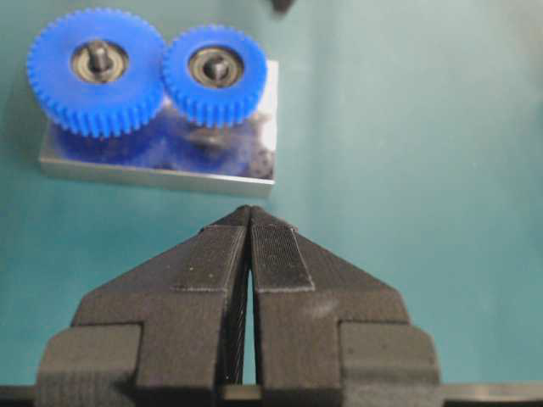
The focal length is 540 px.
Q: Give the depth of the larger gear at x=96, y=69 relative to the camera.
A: Approximately 32.5 cm.
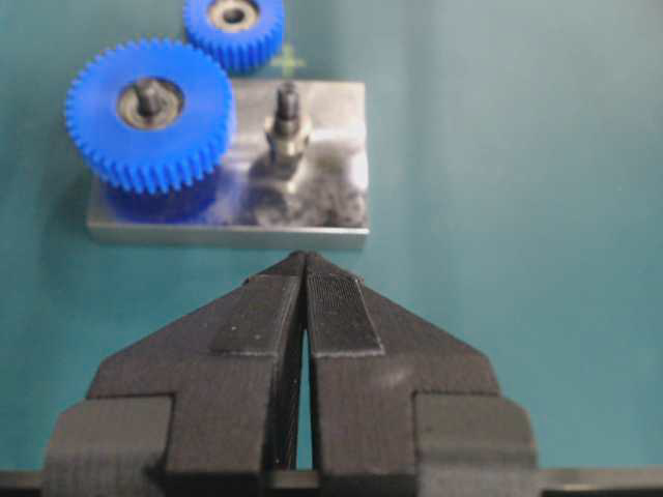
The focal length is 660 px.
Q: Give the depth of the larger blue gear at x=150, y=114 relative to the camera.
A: Approximately 33.4 cm.
